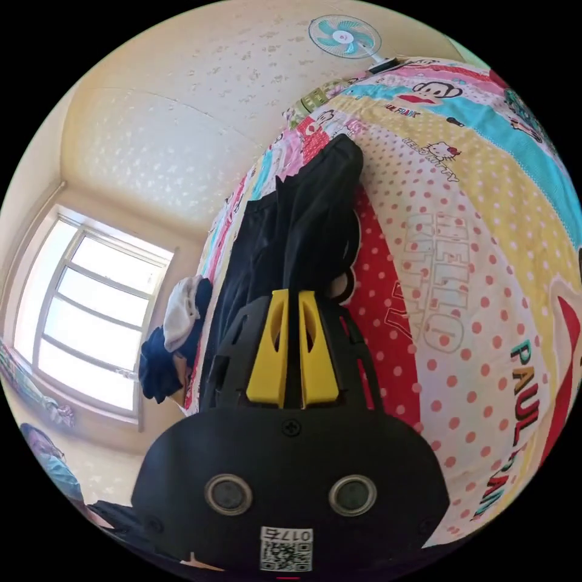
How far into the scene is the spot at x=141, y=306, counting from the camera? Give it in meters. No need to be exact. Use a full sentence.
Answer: Relative to the camera, the spot at x=141, y=306 sits at a depth of 1.44 m.
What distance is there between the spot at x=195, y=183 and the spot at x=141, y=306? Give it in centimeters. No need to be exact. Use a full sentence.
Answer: The 3D distance between the spot at x=195, y=183 and the spot at x=141, y=306 comes to 141 cm.
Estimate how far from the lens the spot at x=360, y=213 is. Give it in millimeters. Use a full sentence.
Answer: The spot at x=360, y=213 is at a depth of 220 mm.
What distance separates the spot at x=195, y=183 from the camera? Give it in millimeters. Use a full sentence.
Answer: The distance from the camera to the spot at x=195, y=183 is 1273 mm.
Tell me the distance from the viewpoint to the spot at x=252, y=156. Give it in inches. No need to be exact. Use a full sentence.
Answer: The camera is separated from the spot at x=252, y=156 by 44 in.
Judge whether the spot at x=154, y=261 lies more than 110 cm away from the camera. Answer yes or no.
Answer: yes
